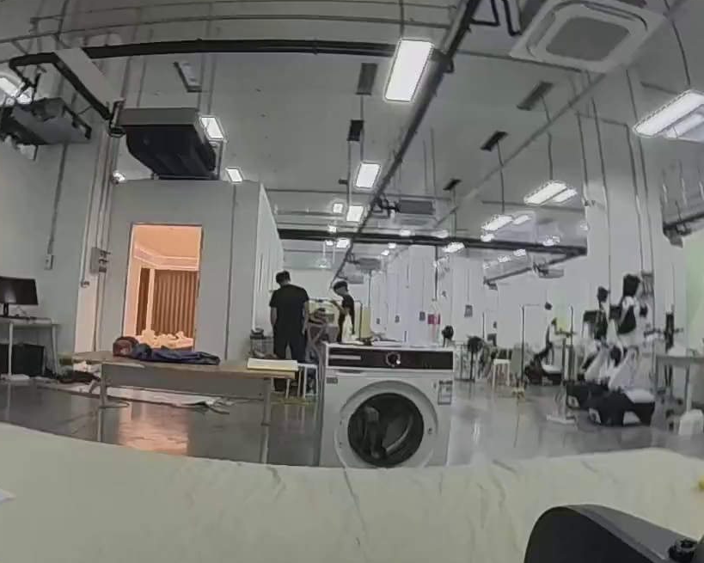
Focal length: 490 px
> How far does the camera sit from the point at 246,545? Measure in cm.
66.8 centimetres.
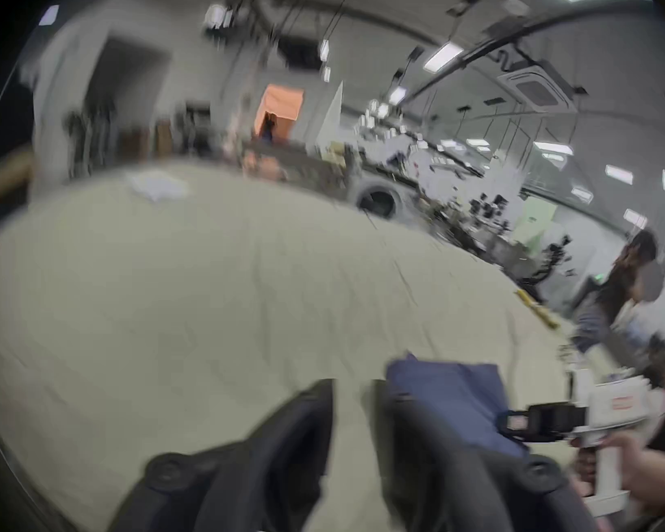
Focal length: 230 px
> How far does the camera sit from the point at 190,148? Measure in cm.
443.2 centimetres.
